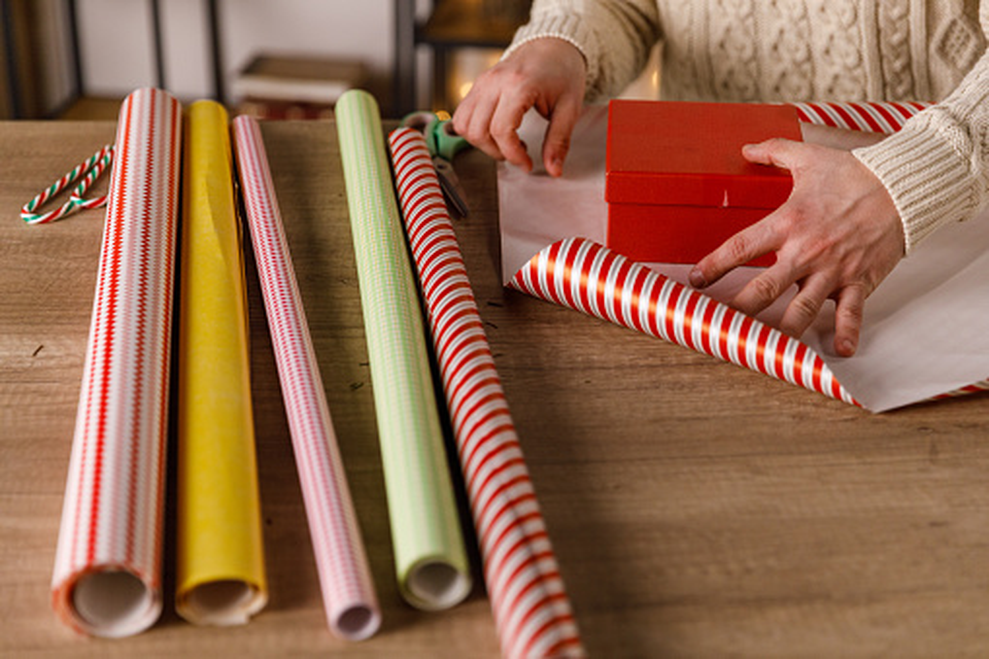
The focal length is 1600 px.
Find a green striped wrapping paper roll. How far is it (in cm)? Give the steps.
Pixel: (399, 374)
Edge pixels: (356, 90), (438, 607)
Size in pixels = √((438 - 356)² + (607 - 90)²) = 523 px
Actual size ≈ 37.8 cm
Distance from the camera = focal length · actual size / size in pixels = 1600 · 37.8 / 523 = 115.6 cm
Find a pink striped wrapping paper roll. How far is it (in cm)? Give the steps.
Pixel: (123, 389)
Edge pixels: (100, 634), (154, 90)
Size in pixels = √((154 - 100)² + (634 - 90)²) = 547 px
Actual size ≈ 38.1 cm
Distance from the camera = focal length · actual size / size in pixels = 1600 · 38.1 / 547 = 111.4 cm
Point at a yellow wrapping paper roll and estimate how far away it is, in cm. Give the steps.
Pixel: (214, 393)
Edge pixels: (206, 102), (222, 623)
Size in pixels = √((222 - 206)² + (623 - 102)²) = 521 px
Actual size ≈ 36.8 cm
Distance from the camera = focal length · actual size / size in pixels = 1600 · 36.8 / 521 = 113.0 cm
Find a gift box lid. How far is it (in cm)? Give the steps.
Pixel: (694, 154)
Edge pixels: (607, 154), (799, 138)
Size in pixels = √((799 - 607)² + (154 - 138)²) = 193 px
Actual size ≈ 16.9 cm
Distance from the camera = focal length · actual size / size in pixels = 1600 · 16.9 / 193 = 140.1 cm
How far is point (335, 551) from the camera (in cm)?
103.9
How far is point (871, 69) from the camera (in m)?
1.731
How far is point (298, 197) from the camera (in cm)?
148.8
